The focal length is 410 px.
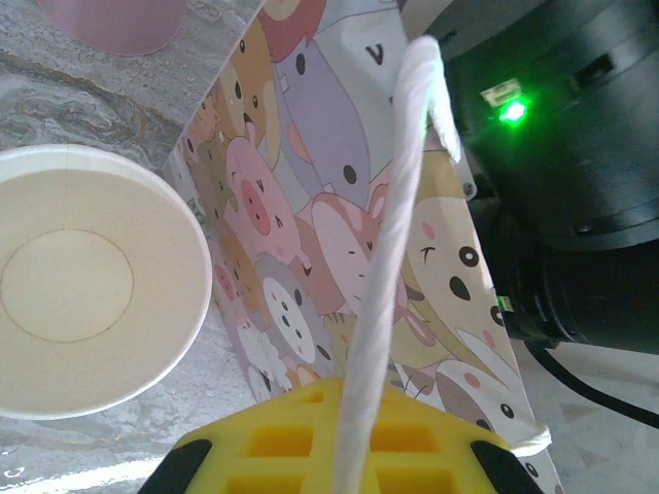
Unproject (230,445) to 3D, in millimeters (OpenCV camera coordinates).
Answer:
(-16, 30, 62)

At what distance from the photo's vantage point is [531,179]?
0.091 meters

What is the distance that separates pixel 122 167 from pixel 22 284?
0.371 feet

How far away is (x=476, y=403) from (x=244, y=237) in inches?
5.67

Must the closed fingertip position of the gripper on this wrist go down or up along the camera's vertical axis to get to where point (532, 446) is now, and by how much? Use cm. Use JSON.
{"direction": "down", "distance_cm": 1.8}

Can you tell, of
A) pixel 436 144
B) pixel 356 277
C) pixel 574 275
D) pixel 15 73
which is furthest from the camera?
pixel 15 73

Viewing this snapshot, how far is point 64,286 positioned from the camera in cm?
21.3

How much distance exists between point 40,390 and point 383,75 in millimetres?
146

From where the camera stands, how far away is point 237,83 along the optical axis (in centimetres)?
16.4

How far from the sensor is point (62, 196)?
0.553 feet

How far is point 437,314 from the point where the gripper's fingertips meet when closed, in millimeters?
43

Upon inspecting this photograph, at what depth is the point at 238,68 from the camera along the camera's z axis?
0.159 metres

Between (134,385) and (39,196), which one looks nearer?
(134,385)

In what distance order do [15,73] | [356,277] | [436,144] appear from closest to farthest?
[436,144] → [356,277] → [15,73]

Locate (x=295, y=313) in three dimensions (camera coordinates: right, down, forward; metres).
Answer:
(-0.020, 0.033, 0.200)

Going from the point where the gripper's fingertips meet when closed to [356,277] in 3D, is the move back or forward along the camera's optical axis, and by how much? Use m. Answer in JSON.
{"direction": "forward", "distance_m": 0.051}

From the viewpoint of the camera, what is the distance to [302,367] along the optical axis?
0.219 metres

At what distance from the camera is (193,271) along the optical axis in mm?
161

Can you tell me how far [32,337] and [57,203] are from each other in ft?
0.251

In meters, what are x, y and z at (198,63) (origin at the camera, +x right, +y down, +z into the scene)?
(-0.116, -0.157, 0.342)

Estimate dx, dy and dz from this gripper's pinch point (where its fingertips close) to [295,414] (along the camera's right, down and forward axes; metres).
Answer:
(-0.008, -0.005, -0.021)

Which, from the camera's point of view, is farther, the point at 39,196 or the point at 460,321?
the point at 39,196

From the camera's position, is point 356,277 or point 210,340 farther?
point 210,340

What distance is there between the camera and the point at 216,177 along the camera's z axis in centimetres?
22.2

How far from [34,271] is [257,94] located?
154 mm

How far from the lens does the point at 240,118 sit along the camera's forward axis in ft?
0.571

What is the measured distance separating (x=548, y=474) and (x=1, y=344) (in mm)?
218
